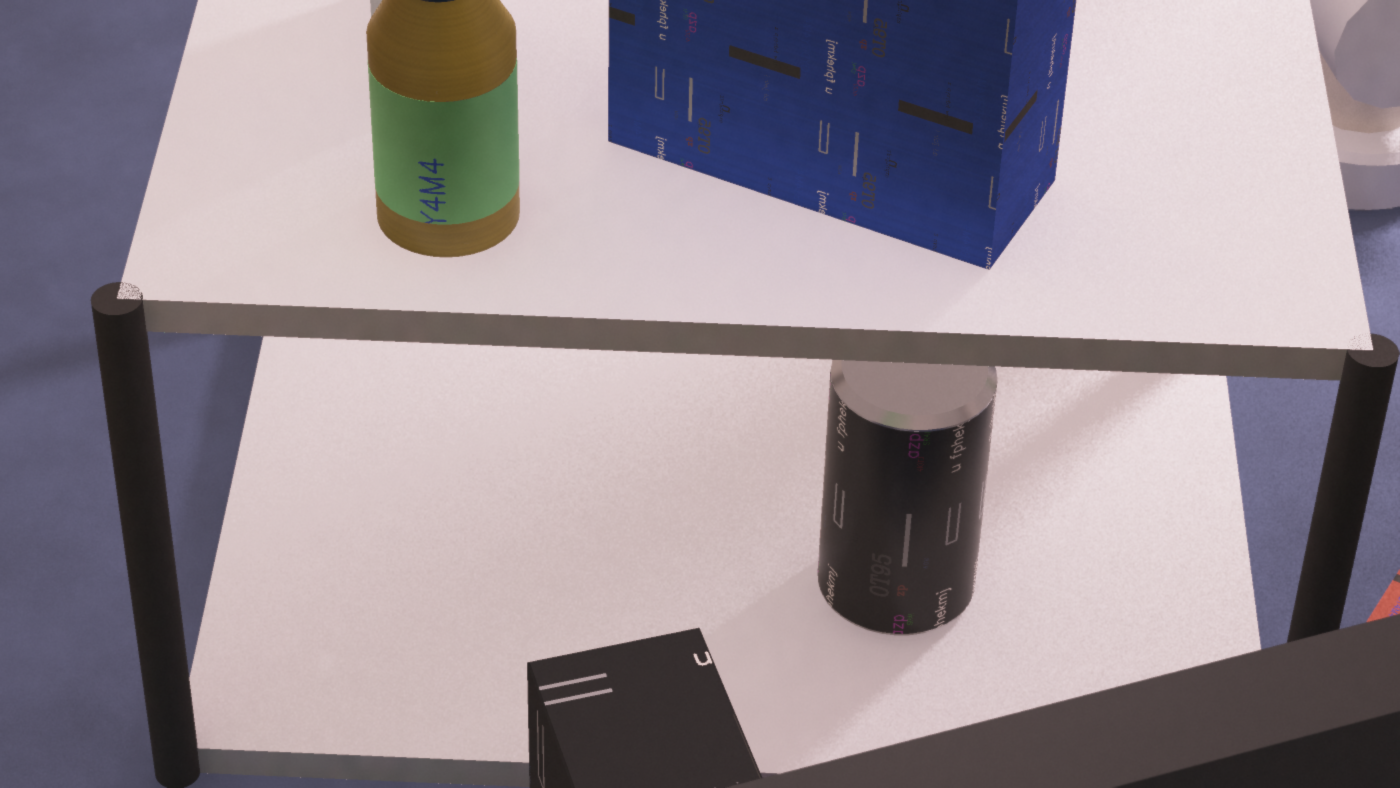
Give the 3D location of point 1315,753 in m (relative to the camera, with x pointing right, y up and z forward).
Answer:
(0.102, -0.059, 0.531)

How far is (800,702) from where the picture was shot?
1.300m

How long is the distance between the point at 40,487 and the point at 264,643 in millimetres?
153

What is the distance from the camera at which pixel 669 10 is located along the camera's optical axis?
1.141 meters

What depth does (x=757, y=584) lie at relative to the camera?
1350mm

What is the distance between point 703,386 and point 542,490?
0.099m

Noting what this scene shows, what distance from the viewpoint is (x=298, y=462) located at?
1400 millimetres

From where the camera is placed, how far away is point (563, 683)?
1.096 meters

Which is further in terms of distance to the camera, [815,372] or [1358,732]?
[815,372]

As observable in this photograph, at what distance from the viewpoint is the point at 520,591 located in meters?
1.344

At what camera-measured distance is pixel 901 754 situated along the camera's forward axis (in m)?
0.522

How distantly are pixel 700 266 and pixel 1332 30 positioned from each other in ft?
1.604

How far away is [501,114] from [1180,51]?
0.290 m

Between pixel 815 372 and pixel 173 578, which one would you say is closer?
pixel 173 578

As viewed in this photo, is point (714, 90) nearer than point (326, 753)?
Yes

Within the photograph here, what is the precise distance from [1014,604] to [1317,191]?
24.9 centimetres

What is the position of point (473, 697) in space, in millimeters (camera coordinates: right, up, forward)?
(-91, -122, 1298)

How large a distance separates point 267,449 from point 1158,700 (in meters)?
0.913

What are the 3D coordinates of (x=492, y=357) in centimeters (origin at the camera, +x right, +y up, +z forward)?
(-9.4, 1.7, 145.5)

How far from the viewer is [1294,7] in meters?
1.270

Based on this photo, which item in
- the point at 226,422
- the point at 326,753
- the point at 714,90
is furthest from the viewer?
the point at 226,422

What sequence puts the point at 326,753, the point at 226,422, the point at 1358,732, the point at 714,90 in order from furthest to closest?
the point at 226,422 → the point at 326,753 → the point at 714,90 → the point at 1358,732

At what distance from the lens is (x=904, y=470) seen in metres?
1.262
